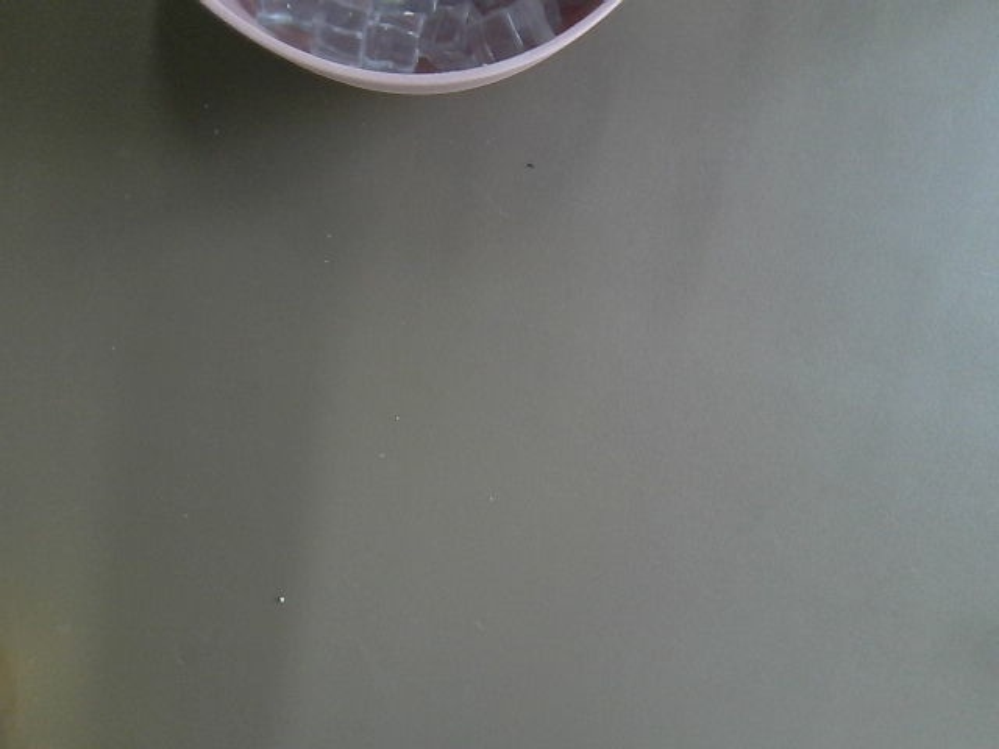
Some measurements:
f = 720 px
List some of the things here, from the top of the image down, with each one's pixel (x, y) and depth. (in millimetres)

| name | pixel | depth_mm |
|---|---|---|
| clear ice cube | [392, 39] | 280 |
| clear ice cube | [444, 41] | 277 |
| pink bowl | [373, 77] | 238 |

